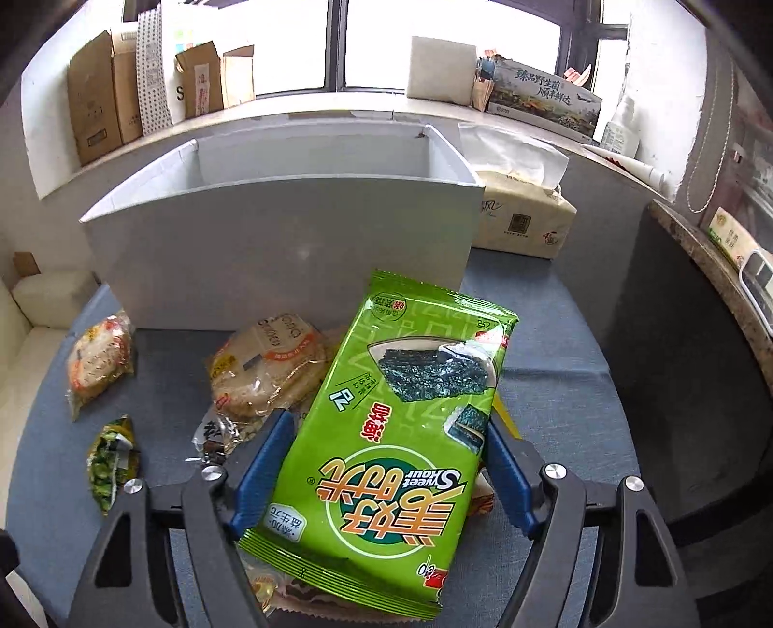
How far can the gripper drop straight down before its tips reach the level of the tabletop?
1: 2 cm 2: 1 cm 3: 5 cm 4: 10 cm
3

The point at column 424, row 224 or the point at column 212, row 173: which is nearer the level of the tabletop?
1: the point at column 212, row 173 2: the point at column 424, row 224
1

